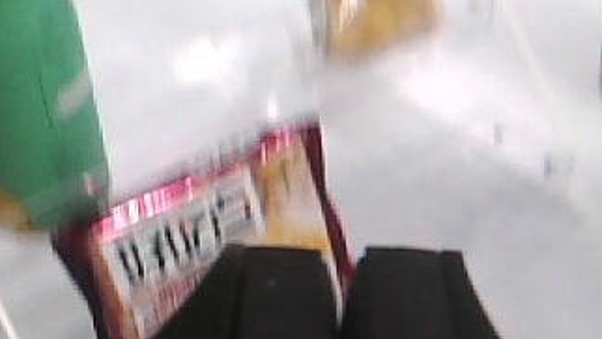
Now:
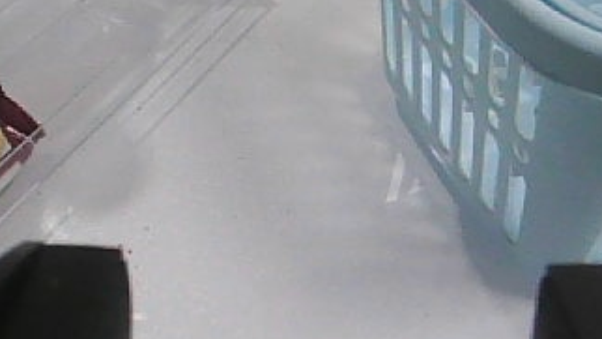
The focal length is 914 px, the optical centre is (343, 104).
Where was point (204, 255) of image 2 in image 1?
out of view
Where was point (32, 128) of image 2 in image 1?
hidden
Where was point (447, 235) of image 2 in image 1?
out of view
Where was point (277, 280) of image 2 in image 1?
out of view
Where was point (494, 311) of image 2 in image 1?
out of view
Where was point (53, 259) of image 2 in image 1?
on the gripper
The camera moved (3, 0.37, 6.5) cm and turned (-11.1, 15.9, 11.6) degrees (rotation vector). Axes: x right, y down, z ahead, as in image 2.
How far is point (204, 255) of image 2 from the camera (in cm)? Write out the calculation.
Same point in image 1: out of view, so can't triangulate
Depth: about 42.8 cm
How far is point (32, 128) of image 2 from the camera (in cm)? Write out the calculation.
Same point in image 1: hidden, so can't triangulate
Depth: about 45.2 cm
